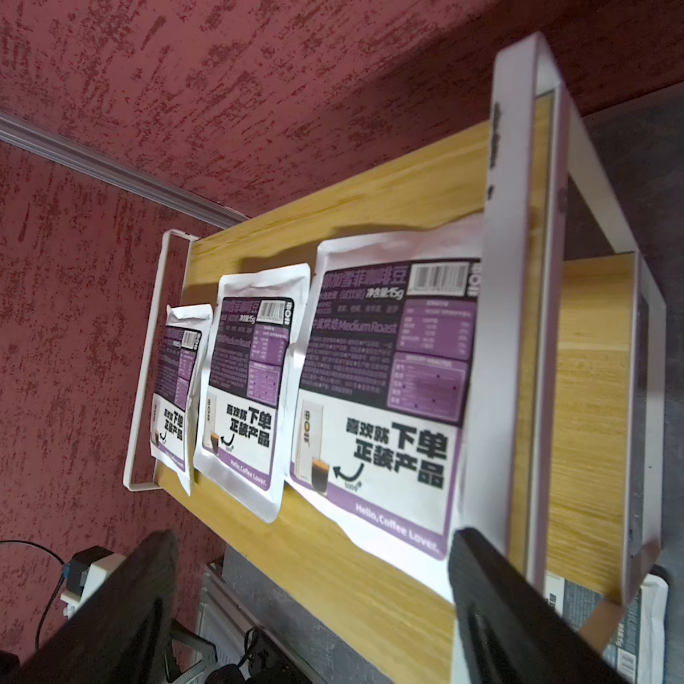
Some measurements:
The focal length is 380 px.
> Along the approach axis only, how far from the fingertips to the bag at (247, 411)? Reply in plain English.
Ignoring sideways offset, the bag at (247, 411) is ahead of the fingertips along the approach axis by 112 mm.
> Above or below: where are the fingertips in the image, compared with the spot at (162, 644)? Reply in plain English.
In the image, the fingertips are above the spot at (162, 644).
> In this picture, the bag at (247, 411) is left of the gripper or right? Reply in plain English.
To bring the tool in line with the bag at (247, 411), nudge it left.
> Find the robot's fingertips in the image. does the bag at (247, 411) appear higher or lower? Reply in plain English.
In the image, the bag at (247, 411) appears higher than the robot's fingertips.
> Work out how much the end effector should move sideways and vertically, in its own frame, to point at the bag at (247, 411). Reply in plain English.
The alignment correction needed for the bag at (247, 411) in gripper coordinates is 35 mm left and 44 mm down.
